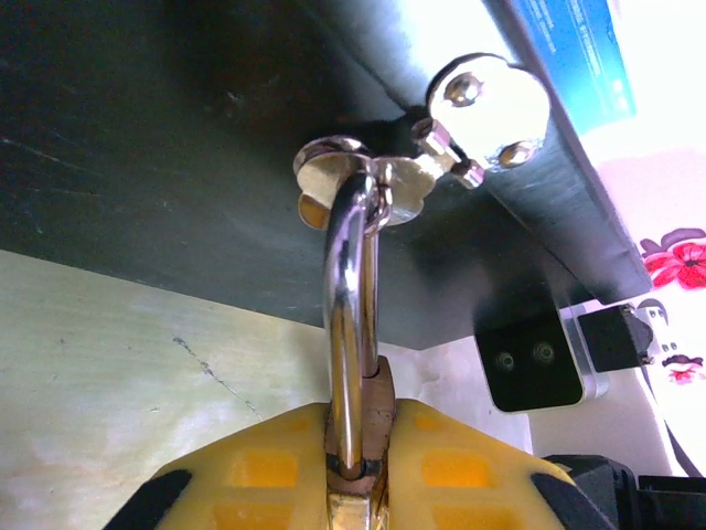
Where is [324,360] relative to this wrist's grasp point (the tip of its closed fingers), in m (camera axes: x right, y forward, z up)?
(-0.012, 0.073, -0.007)

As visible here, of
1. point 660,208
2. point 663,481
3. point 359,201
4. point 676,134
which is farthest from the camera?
point 660,208

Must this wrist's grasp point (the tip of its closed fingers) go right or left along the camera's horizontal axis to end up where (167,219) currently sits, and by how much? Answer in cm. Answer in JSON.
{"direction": "left", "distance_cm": 3.9}

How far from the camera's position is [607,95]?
11.39 inches

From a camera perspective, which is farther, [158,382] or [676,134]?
[676,134]

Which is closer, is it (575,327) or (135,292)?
(135,292)

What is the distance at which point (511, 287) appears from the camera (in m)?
0.137

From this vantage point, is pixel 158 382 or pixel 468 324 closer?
pixel 158 382

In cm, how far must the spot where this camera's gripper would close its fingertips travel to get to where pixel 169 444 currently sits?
5.7

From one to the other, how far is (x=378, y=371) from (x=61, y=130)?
0.068 metres

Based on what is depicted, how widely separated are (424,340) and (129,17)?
0.171 metres

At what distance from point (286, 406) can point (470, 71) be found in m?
0.125

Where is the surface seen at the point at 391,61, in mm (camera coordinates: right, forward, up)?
(5, 54, 25)

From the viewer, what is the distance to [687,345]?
0.545m

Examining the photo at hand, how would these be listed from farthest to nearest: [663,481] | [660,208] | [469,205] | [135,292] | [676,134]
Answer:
1. [660,208]
2. [676,134]
3. [663,481]
4. [135,292]
5. [469,205]

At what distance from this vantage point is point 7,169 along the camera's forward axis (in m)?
0.072

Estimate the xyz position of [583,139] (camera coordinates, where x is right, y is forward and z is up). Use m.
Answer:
(0.177, 0.331, 0.096)

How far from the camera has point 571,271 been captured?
0.420 ft

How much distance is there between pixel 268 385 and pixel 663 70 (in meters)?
0.296

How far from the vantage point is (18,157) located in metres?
0.069

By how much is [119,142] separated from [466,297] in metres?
0.110

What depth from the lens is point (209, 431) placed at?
0.125m

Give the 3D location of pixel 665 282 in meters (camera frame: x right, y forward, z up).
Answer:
(0.418, 0.573, -0.023)

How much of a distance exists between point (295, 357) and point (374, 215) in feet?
0.335

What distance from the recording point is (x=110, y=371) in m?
0.108

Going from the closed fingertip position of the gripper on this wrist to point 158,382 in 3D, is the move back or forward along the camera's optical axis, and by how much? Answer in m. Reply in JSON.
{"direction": "forward", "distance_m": 0.021}

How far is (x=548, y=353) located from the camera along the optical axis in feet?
0.549
